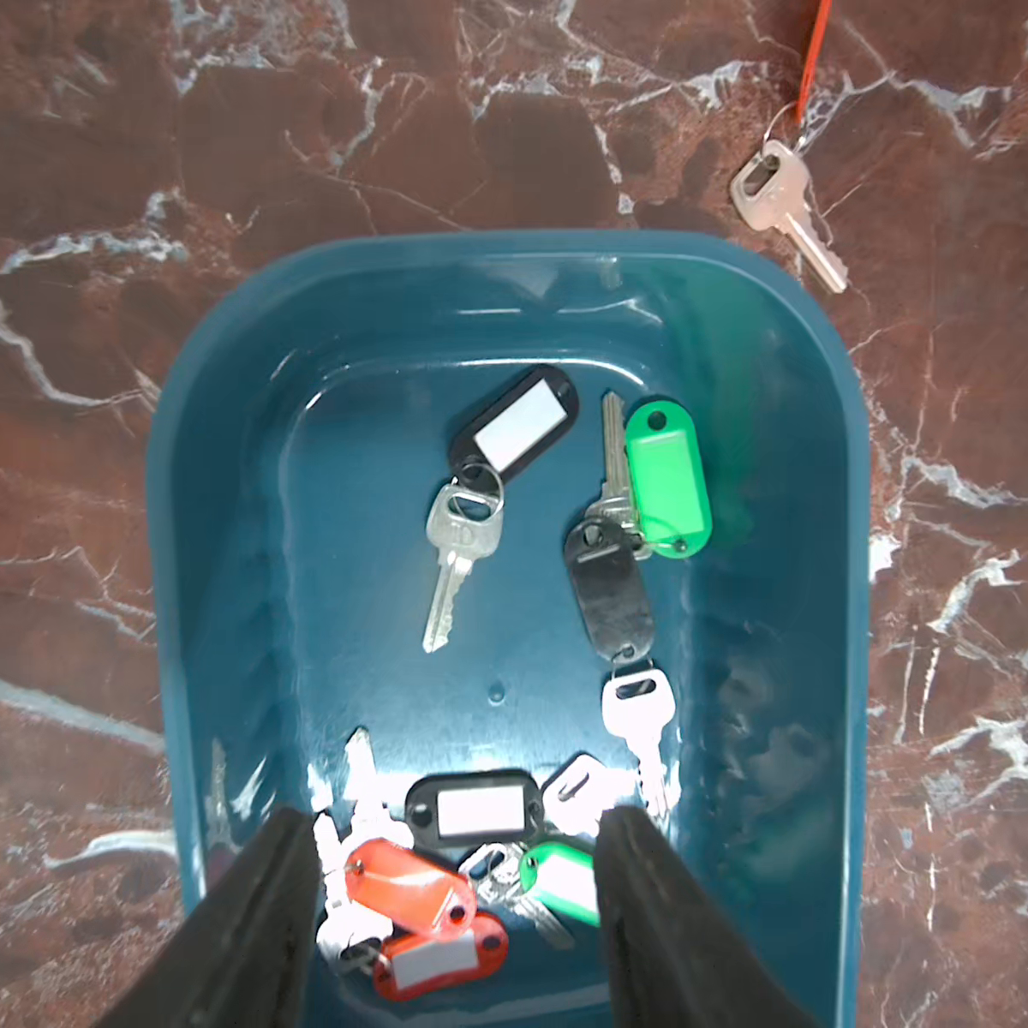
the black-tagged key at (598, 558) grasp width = 2.3 centimetres
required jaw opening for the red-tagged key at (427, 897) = 2.3 centimetres
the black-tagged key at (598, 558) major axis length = 4.9 centimetres
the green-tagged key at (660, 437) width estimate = 2.3 centimetres
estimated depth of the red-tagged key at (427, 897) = 19.9 centimetres
